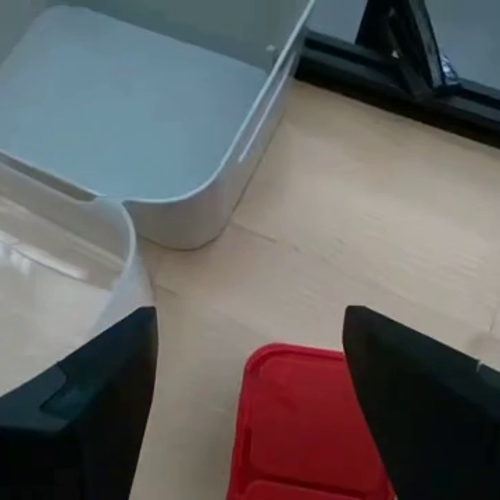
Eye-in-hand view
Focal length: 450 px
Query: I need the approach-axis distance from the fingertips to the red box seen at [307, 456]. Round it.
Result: 0.01 m
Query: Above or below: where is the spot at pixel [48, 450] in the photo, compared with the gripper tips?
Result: below
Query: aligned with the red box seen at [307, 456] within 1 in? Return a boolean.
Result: false
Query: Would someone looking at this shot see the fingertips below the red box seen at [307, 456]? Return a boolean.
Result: false
